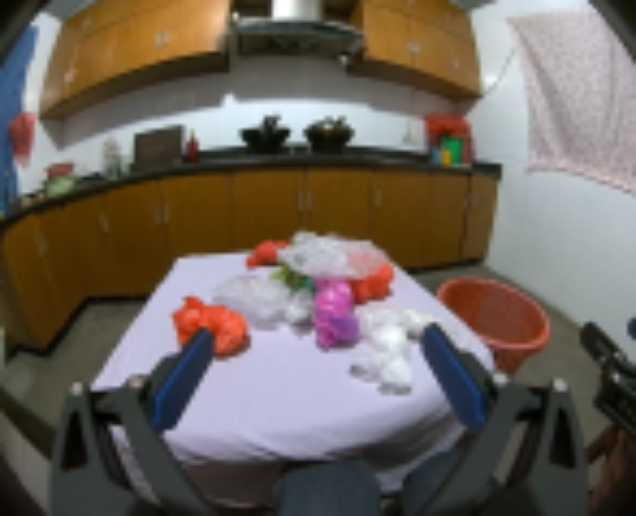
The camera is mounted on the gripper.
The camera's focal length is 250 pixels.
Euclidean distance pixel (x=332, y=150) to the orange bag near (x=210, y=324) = 55.1 inches
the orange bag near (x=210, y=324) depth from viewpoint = 11.8 inches
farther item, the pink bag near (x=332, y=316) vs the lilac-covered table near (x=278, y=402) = the pink bag
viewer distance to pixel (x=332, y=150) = 57.1 inches
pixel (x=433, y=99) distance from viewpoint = 67.5 inches
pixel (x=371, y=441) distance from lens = 8.6 inches
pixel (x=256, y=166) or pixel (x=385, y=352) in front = pixel (x=385, y=352)
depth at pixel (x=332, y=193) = 50.2 inches
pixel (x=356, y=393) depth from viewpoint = 10.3 inches
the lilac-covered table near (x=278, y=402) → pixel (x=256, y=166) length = 43.6 inches
